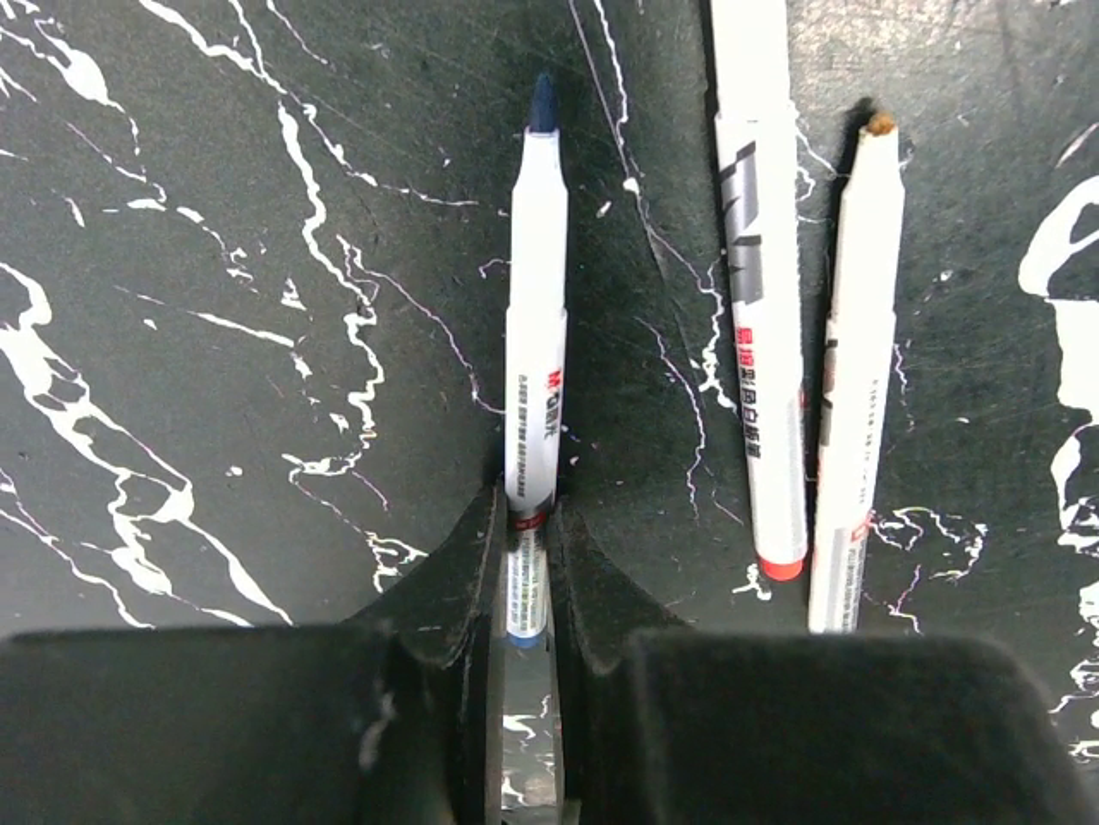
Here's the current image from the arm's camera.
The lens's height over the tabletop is 3.9 inches.
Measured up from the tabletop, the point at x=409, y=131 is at 0.0 inches.
